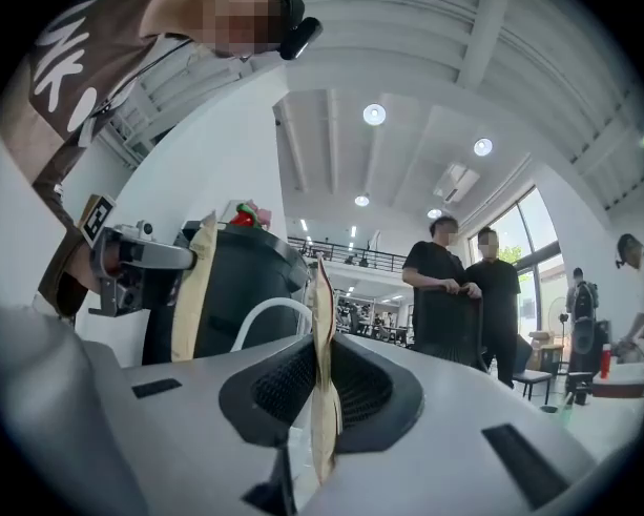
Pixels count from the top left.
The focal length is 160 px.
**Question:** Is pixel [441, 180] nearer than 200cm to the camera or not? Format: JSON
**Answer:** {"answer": false}

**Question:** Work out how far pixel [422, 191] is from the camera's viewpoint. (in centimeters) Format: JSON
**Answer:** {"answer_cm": 454.0}

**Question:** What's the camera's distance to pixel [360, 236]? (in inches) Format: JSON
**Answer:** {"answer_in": 260.5}

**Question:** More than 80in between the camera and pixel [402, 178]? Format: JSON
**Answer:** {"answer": true}

